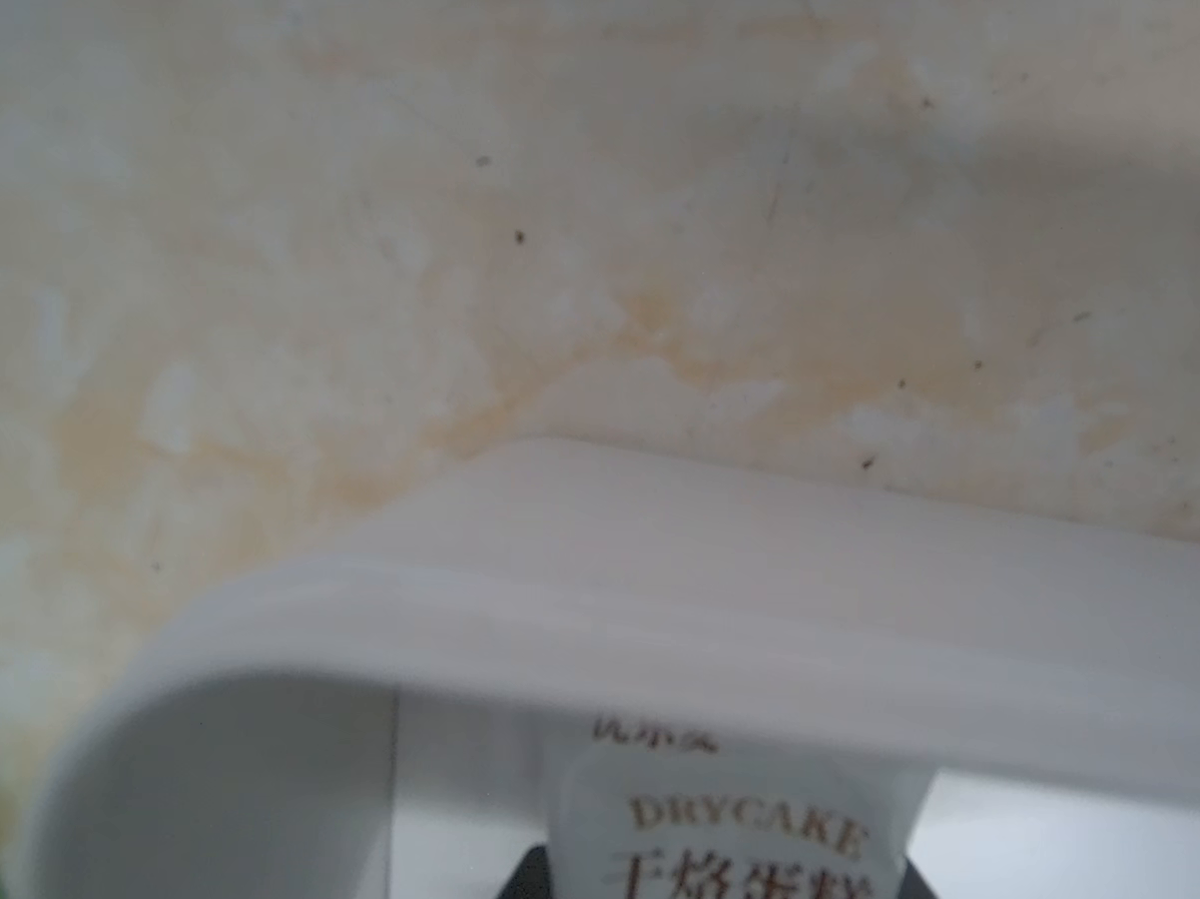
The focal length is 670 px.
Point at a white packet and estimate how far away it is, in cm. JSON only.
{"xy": [754, 896], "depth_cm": 6.3}
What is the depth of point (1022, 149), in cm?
7.8
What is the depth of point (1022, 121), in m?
0.08
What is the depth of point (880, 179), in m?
0.08
